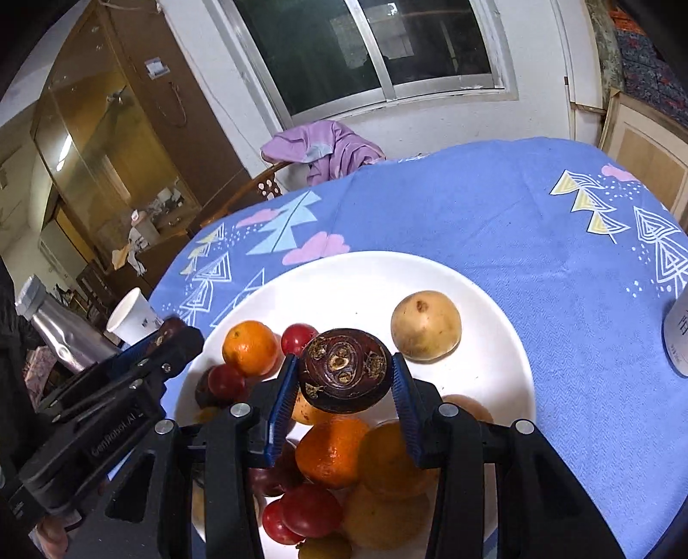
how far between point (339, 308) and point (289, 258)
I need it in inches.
4.8
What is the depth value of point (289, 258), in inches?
12.3
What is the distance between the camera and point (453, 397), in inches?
4.4
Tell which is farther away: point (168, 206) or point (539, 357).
point (168, 206)
